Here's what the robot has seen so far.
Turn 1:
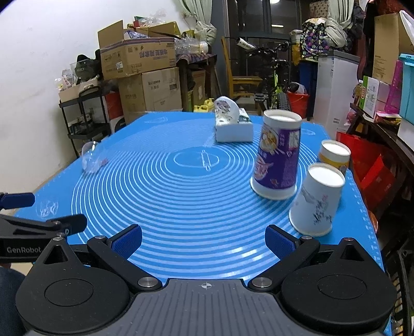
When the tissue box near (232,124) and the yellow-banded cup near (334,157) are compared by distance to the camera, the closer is the yellow-banded cup.
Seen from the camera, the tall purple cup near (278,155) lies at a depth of 25.1 cm.
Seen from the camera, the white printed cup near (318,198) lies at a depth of 19.7 cm.
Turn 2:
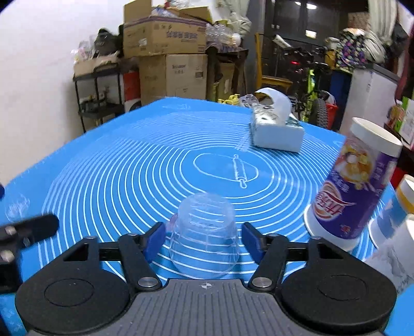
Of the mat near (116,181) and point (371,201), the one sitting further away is the mat near (116,181).
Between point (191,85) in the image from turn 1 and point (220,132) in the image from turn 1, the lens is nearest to point (220,132) in the image from turn 1.
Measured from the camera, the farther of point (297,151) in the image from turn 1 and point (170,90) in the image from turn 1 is point (170,90) in the image from turn 1.
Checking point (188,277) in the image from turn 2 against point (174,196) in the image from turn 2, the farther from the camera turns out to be point (174,196) in the image from turn 2.
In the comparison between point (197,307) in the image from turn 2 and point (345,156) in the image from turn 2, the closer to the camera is point (197,307) in the image from turn 2.
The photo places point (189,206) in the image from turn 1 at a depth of 28.3 cm.
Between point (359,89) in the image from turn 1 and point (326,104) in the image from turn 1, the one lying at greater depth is point (326,104) in the image from turn 1.
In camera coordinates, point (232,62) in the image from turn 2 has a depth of 147.1 cm.
